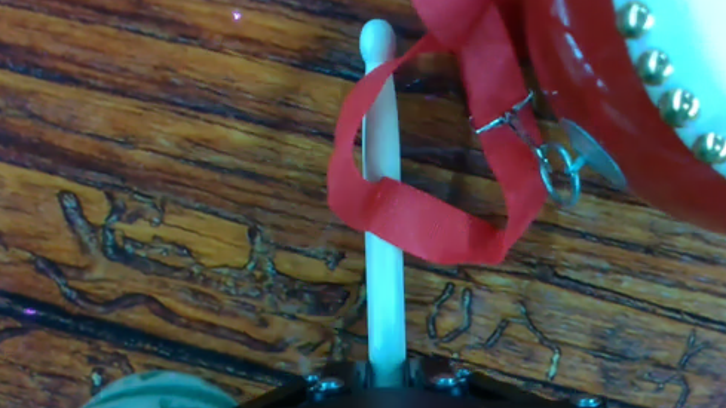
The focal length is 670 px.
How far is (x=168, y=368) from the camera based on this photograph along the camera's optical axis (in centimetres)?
28.7

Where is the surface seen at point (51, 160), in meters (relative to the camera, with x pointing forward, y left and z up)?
(0.282, 0.128, 0.018)

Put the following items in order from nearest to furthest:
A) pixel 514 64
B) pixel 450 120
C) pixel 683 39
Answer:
pixel 683 39
pixel 514 64
pixel 450 120

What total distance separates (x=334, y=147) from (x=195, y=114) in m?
0.06

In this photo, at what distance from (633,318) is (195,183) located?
0.634ft

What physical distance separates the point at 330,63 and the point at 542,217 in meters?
0.11

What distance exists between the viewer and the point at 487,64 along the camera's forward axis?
0.26 metres

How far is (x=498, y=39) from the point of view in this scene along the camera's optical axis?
0.25 m

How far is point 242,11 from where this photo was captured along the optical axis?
0.28 meters

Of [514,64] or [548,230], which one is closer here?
[514,64]

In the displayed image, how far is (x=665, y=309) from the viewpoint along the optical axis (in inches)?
11.07

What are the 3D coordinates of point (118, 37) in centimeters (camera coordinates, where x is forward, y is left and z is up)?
(27.8, 10.0, 6.8)

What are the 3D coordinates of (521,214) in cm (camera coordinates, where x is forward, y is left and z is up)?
(26.6, -6.4, -0.4)

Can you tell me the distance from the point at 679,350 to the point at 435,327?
10.5 centimetres

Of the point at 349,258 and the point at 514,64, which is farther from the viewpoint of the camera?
the point at 349,258

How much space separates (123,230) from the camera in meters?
0.28

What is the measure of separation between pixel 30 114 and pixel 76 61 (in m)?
0.03

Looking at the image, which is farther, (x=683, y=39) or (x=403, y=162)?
(x=403, y=162)

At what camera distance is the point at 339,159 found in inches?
10.29

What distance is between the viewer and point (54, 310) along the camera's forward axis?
28.6 cm

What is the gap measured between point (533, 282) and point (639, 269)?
0.148 ft

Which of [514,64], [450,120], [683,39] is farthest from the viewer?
[450,120]

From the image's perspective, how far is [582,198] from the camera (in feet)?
0.92
